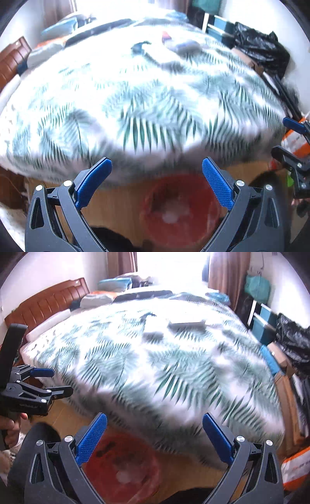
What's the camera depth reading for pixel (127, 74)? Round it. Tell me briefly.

0.28 meters from the camera.

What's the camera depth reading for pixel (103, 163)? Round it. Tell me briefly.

0.10 meters from the camera.

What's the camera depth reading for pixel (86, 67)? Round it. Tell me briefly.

0.33 meters from the camera.

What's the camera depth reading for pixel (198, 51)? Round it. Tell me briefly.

0.35 meters from the camera.

